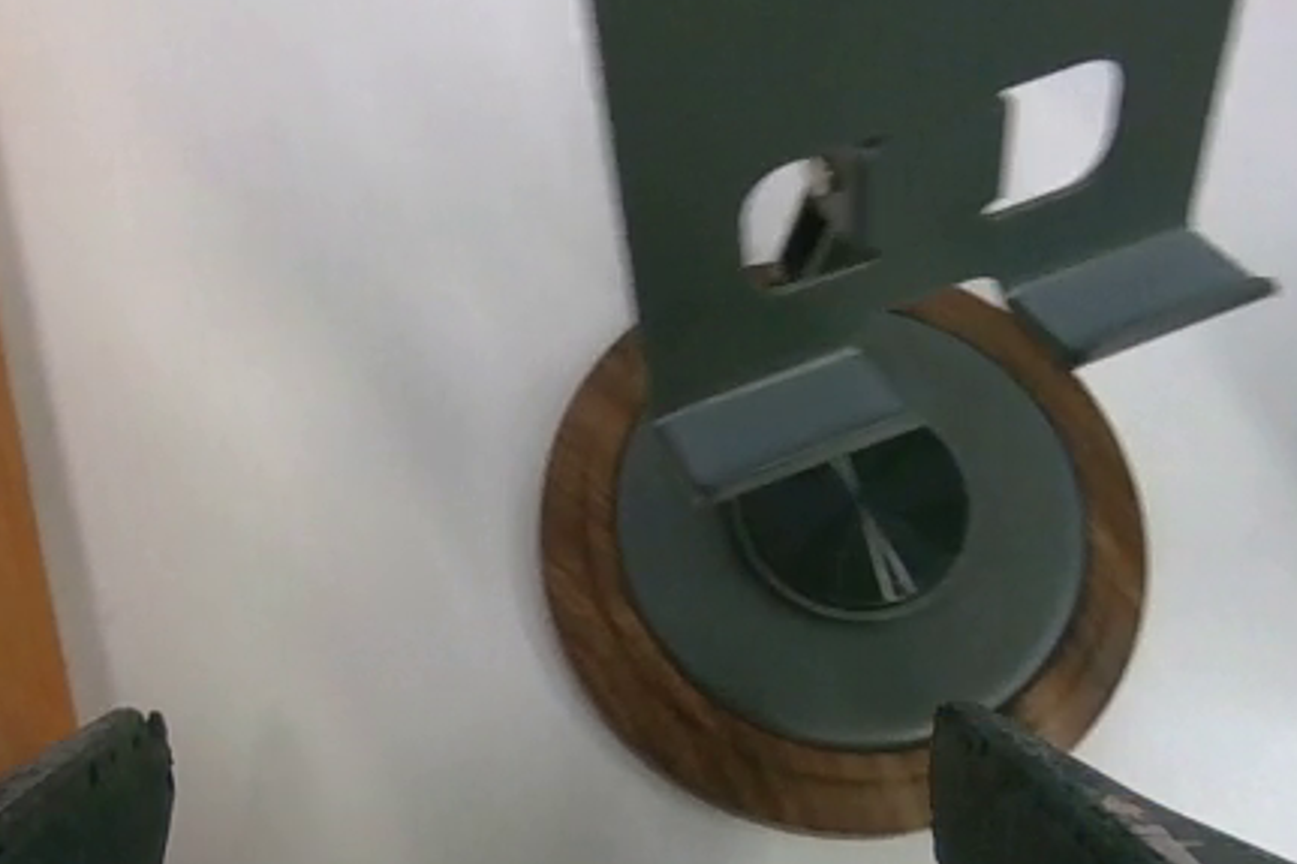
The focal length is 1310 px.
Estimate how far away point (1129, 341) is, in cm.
13.9
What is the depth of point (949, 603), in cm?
19.0
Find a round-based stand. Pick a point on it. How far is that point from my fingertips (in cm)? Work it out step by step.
Where the fingertips would meet: pixel (547, 739), depth ≈ 14.9 cm
Round-based stand: pixel (904, 585), depth ≈ 19.0 cm
Forward = object depth − fingertip depth = 19.0 − 14.9 = 4.1 cm
Right of the fingertips ≈ 5.1 cm
Down from the fingertips ≈ -1.7 cm
Total distance = √(forward² + right² + down²) = √(4.1² + 5.1² + (-1.7)²) = 6.8 cm
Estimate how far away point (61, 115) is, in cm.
22.9
